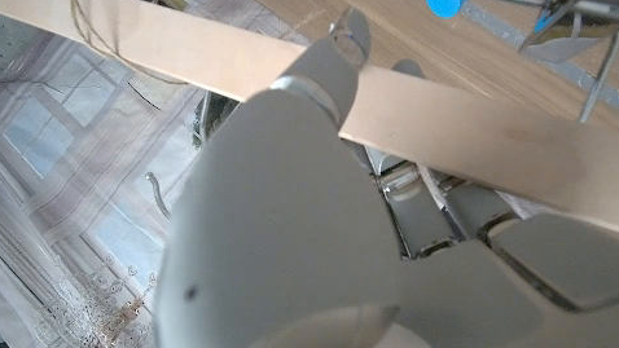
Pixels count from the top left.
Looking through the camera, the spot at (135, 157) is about 659 millimeters away.
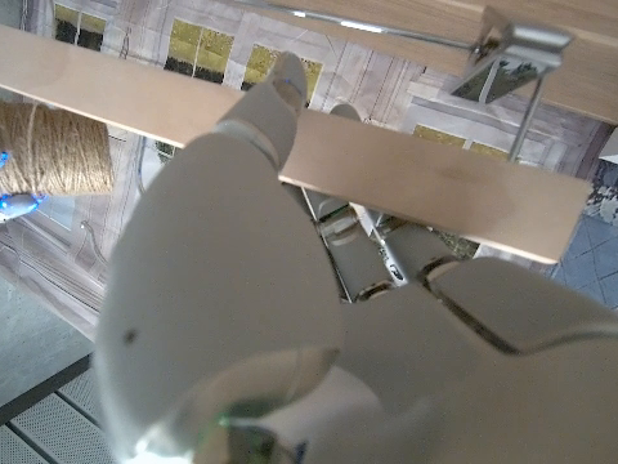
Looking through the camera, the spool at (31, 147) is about 191 millimeters away.
